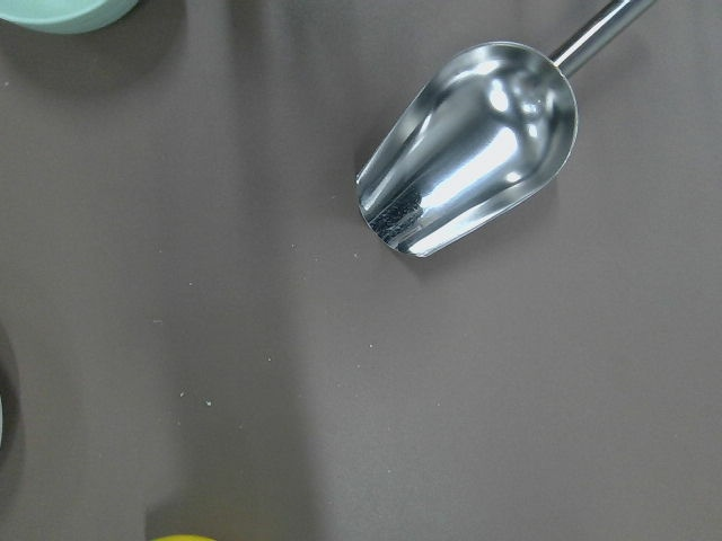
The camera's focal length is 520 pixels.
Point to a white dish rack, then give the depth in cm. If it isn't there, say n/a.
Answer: n/a
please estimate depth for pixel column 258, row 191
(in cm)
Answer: Around 35.7 centimetres
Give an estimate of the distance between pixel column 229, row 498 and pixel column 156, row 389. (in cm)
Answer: Around 9.0 centimetres
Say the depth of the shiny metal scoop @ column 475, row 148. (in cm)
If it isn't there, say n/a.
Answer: Around 33.4 centimetres
